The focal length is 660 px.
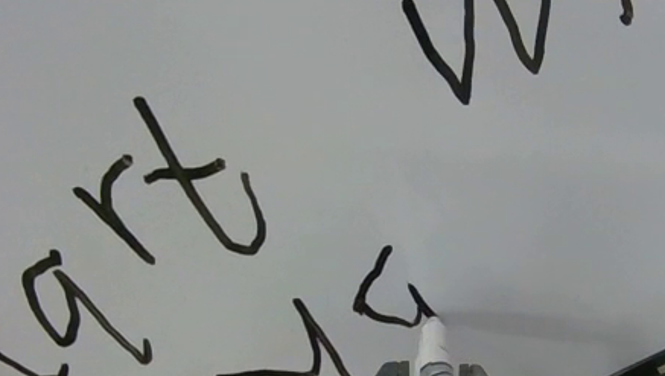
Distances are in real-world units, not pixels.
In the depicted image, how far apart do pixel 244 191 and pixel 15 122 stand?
5.4 centimetres

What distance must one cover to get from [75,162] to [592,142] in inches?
5.23

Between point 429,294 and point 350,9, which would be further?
point 429,294

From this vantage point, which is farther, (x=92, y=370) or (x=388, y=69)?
(x=92, y=370)

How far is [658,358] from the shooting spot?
205mm

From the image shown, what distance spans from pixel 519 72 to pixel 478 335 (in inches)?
3.31

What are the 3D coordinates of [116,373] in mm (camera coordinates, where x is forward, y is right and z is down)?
(208, -65, 57)

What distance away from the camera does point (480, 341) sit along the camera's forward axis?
20.2cm

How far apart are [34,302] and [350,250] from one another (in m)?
0.089

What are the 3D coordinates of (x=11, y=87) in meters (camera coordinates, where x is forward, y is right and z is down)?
(0.170, -0.073, -0.022)

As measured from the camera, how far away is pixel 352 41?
0.534 feet

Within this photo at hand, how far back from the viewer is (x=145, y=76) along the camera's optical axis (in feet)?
0.551

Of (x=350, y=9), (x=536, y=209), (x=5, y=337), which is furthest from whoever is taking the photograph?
(x=5, y=337)

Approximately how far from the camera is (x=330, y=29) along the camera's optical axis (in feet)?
0.531

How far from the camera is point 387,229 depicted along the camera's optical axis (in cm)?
18.5

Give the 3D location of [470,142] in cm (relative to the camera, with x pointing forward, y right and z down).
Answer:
(17.3, 3.7, -1.2)

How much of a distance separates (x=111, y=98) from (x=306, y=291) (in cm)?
7.1

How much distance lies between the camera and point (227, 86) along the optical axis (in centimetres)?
16.8

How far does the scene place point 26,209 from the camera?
0.604ft

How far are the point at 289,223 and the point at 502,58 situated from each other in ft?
0.233

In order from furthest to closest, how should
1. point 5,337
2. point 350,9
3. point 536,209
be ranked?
point 5,337, point 536,209, point 350,9

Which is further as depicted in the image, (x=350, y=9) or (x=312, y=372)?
(x=312, y=372)

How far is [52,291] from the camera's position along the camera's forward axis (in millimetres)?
195
